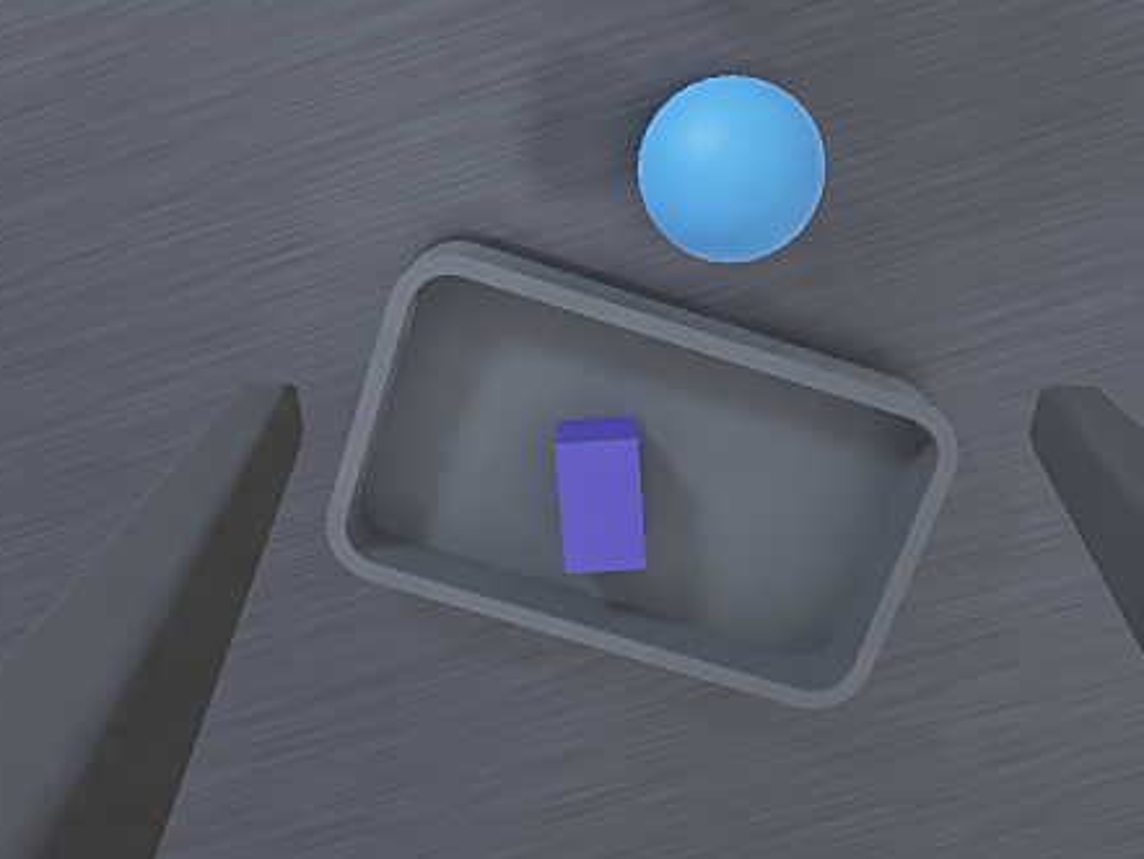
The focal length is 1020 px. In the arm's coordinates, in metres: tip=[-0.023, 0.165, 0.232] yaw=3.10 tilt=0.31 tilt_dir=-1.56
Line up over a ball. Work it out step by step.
Ball: pixel (732, 169)
Going straight down, the gripper lands at: (627, 191)
Offset right in the picture ≈ 0.027 m
Offset up in the picture ≈ 0.013 m
Picture right, in the arm's axes = (cos(yaw), sin(yaw)) = (cos(3.10), sin(3.10)) = (-0.999, 0.042)
Picture up, in the arm's axes = (-sin(yaw), cos(yaw)) = (-0.042, -0.999)
Move = offset right · picture right + offset up · picture up = 0.027 · (-0.999, 0.042) + 0.013 · (-0.042, -0.999) = (-0.028, -0.012) m
Target = tip + move = (-0.023, 0.165) + (-0.028, -0.012) = (-0.051, 0.153) m
Length of the move = √((-0.028)² + (-0.012)²) = 0.030 m
Lined up before moving (within 0.02 m)? 0.030 ≥ 0.02, so no
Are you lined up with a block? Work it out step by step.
Block: pixel (600, 494)
Going straight down, the gripper lands at: (627, 191)
Offset right in the picture ≈ -0.008 m
Offset up in the picture ≈ -0.097 m
Picture right, in the arm's axes = (cos(yaw), sin(yaw)) = (cos(3.10), sin(3.10)) = (-0.999, 0.042)
Picture up, in the arm's axes = (-sin(yaw), cos(yaw)) = (-0.042, -0.999)
Move = offset right · picture right + offset up · picture up = -0.008 · (-0.999, 0.042) + (-0.097) · (-0.042, -0.999) = (0.012, 0.097) m
Target = tip + move = (-0.023, 0.165) + (0.012, 0.097) = (-0.011, 0.262) m
Length of the move = √(0.012² + 0.097²) = 0.098 m
Lined up (within 0.02 m)? 0.098 ≥ 0.02, so no
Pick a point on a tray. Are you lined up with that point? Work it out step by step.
Tray: pixel (725, 460)
Going straight down, the gripper lands at: (627, 191)
Offset right in the picture ≈ 0.036 m
Offset up in the picture ≈ -0.095 m
Picture right, in the arm's axes = (cos(yaw), sin(yaw)) = (cos(3.10), sin(3.10)) = (-0.999, 0.042)
Picture up, in the arm's axes = (-sin(yaw), cos(yaw)) = (-0.042, -0.999)
Move = offset right · picture right + offset up · picture up = 0.036 · (-0.999, 0.042) + (-0.095) · (-0.042, -0.999) = (-0.032, 0.096) m
Target = tip + move = (-0.023, 0.165) + (-0.032, 0.096) = (-0.055, 0.261) m
Length of the move = √((-0.032)² + 0.096²) = 0.101 m
Lined up (within 0.02 m)? 0.101 ≥ 0.02, so no
